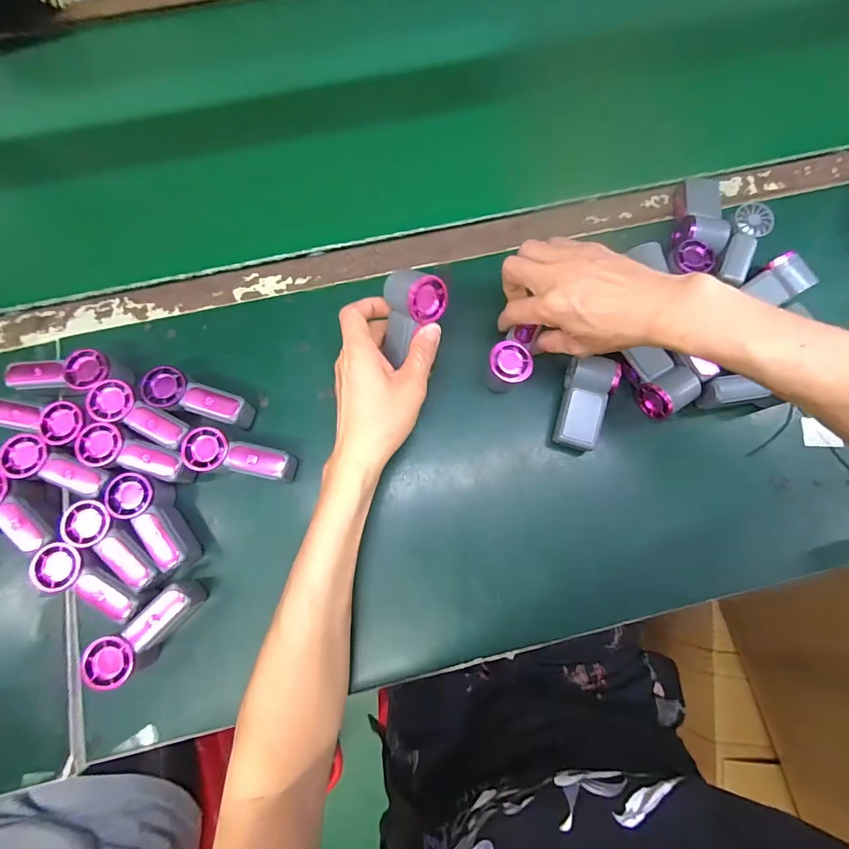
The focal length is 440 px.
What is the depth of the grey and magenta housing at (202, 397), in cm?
42.0
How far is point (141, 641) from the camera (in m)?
0.360
